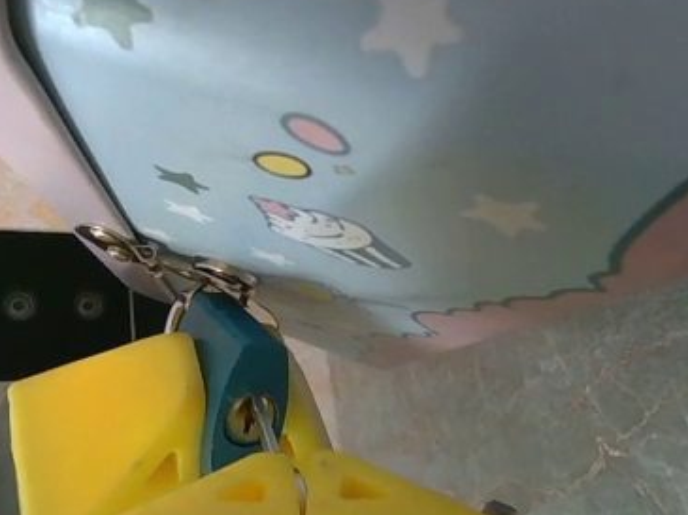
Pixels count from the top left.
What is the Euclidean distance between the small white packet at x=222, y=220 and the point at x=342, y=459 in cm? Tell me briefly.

I can't tell, because I don't see any small white packet.

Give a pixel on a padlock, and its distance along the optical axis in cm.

x=240, y=372, 10.8 cm

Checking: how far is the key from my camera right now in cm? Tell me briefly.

The key lies at roughly 11.0 cm from the camera.

